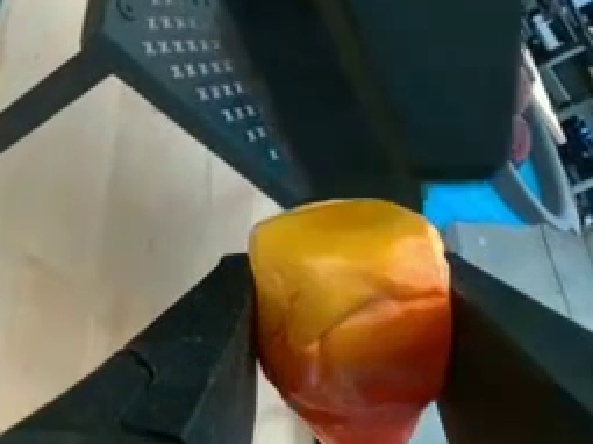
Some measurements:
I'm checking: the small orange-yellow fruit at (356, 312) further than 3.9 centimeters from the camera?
Yes
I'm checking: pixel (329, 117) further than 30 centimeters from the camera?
No
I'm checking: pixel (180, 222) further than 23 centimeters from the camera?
Yes
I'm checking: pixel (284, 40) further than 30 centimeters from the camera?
No
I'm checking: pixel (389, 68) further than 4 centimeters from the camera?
Yes
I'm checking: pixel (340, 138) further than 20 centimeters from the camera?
No
